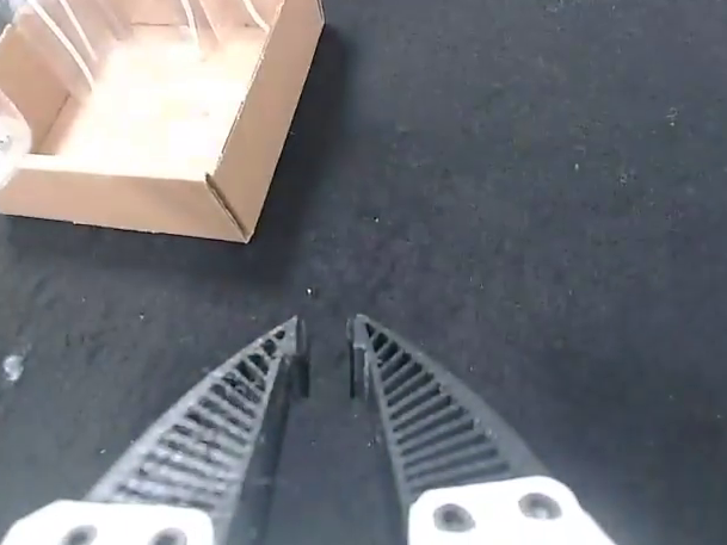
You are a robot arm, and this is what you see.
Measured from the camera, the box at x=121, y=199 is twenty-two centimetres away.
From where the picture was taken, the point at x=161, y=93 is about twenty-eight centimetres away.
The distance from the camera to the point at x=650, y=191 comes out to twenty-two centimetres.
